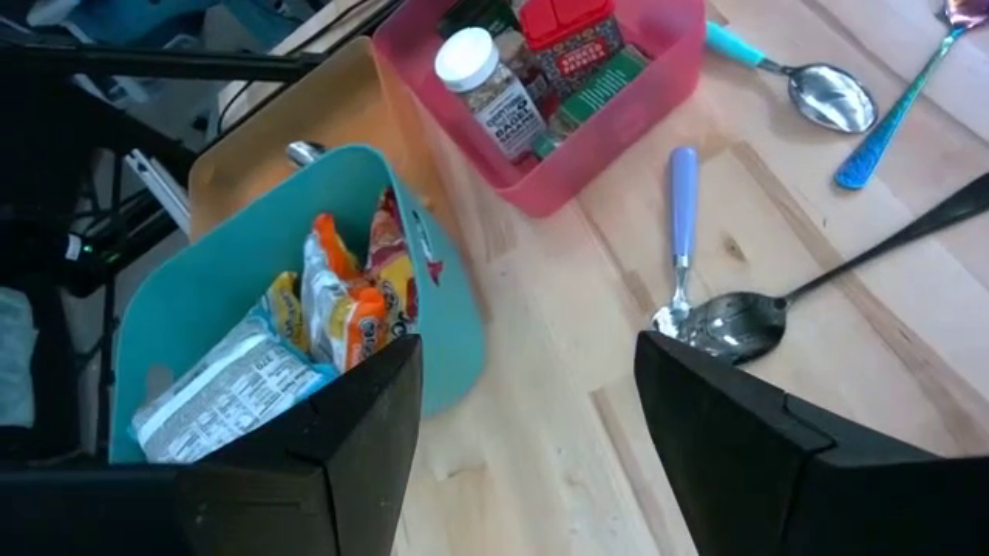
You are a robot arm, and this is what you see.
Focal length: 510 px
**Question:** How much higher or lower than the tool line is the white-capped jar, as seen by the wrist camera? Give it in centimeters.
**Answer:** 6.2 cm up

**Question:** How much higher or lower than the tool line is the silver spoon at (832, 99), as seen by the wrist camera? Give it in centimeters.
**Answer:** 4.9 cm up

**Question:** The pink bin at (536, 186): nearer than 10 cm to the end effector's fingertips? Yes or no?
**Answer:** No

**Question:** Where's the silver spoon at (832, 99) relative to the claw, left or right?
**Answer:** Right

**Question:** how far in front of the tool tip is the white-capped jar, along the approach
Give it in centimeters.
**Answer:** Approximately 26.9 cm

